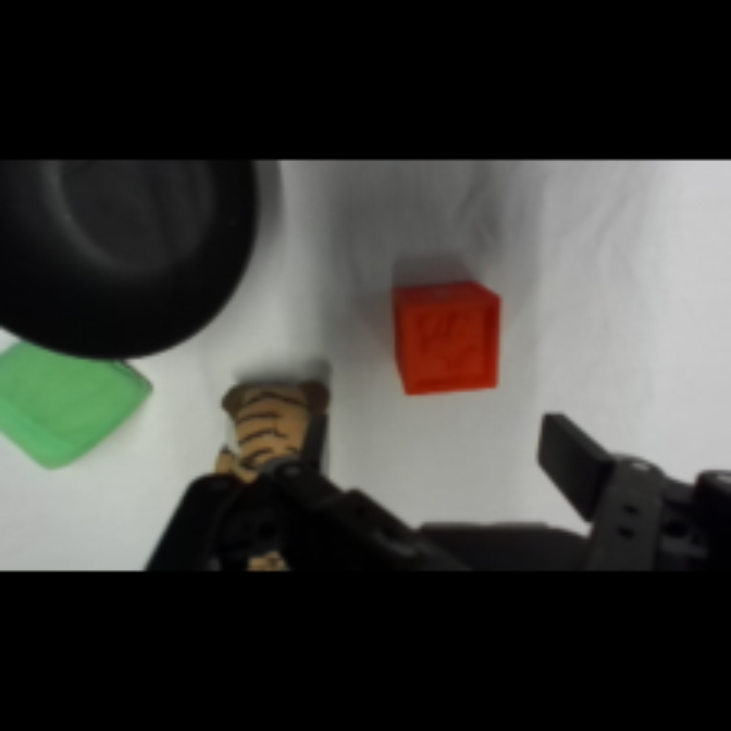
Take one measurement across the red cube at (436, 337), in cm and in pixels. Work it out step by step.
True span ≈ 5.8 cm
Edges: (396, 337), (497, 337)
Span in pixels = 497 - 396 = 101 px
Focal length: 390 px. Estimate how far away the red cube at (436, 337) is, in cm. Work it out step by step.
Depth = focal length × true span / span in pixels = 390 × 5.8 / 101 = 22.4 cm
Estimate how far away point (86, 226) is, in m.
0.25
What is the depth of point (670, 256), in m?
0.26
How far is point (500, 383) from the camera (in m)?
0.29
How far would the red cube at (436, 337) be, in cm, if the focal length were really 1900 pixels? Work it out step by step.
Depth = focal length × true span / span in pixels = 1900 × 5.8 / 101 = 109.1 cm
